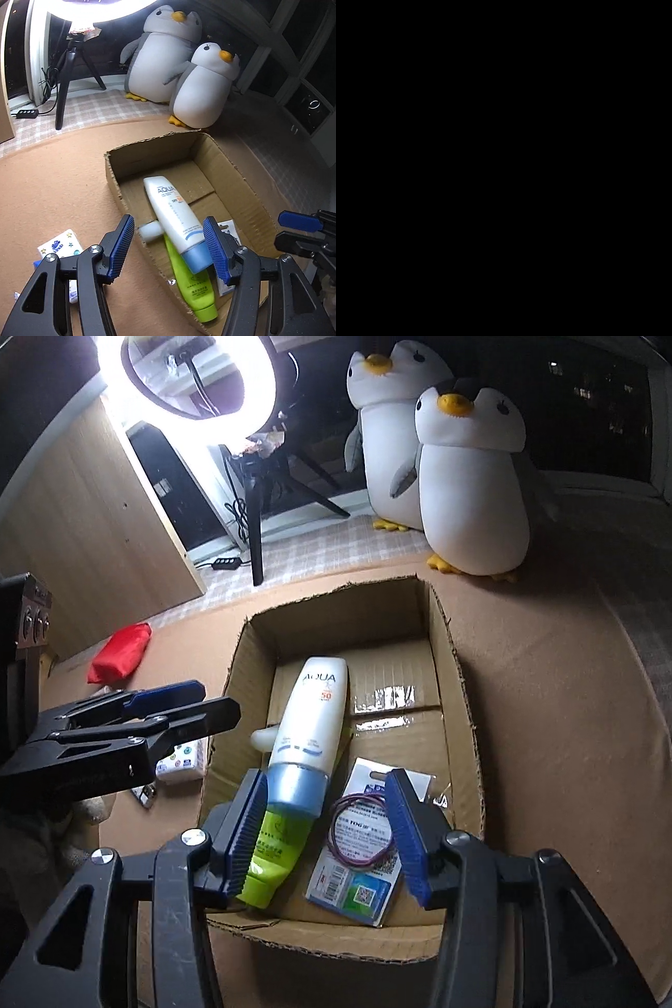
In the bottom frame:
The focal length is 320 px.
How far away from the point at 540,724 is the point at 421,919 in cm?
16.5

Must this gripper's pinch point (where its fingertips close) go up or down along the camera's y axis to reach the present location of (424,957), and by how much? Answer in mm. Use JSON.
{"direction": "down", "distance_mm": 86}

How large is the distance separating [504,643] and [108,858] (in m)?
0.301

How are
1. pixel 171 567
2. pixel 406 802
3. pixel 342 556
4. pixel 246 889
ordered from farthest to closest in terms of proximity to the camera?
pixel 171 567 → pixel 342 556 → pixel 246 889 → pixel 406 802

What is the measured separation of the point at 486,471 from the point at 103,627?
717 millimetres

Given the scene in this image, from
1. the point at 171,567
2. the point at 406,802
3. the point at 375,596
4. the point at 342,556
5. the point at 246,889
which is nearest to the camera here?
the point at 406,802

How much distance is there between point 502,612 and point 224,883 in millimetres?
310

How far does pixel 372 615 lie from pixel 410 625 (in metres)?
0.037

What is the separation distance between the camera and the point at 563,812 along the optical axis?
165 millimetres

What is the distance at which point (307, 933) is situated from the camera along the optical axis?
14.6 centimetres

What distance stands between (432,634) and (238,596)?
30.4 centimetres

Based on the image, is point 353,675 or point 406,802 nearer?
point 406,802

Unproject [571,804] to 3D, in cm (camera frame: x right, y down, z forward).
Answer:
(16.7, 8.9, 16.5)

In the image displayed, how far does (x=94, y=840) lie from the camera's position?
135 millimetres

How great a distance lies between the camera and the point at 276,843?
0.197 meters

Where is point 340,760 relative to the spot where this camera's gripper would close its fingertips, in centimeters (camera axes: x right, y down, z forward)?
(0.8, 2.3, 11.3)

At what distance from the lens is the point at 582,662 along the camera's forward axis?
0.221 meters

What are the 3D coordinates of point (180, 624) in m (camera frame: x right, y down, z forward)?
(-0.245, -0.080, 0.460)

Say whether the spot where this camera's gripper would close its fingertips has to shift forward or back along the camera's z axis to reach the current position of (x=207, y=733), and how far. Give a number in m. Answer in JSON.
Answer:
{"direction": "forward", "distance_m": 0.034}

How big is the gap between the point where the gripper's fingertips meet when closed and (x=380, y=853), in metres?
0.090

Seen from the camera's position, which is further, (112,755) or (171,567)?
(171,567)

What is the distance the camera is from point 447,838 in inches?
2.84

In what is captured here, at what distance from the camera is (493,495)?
224mm

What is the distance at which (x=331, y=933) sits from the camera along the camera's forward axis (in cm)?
15.0

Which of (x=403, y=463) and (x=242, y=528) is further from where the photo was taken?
(x=242, y=528)

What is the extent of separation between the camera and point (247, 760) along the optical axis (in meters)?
0.247

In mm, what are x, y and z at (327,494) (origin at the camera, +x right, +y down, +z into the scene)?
(-12, -314, 502)
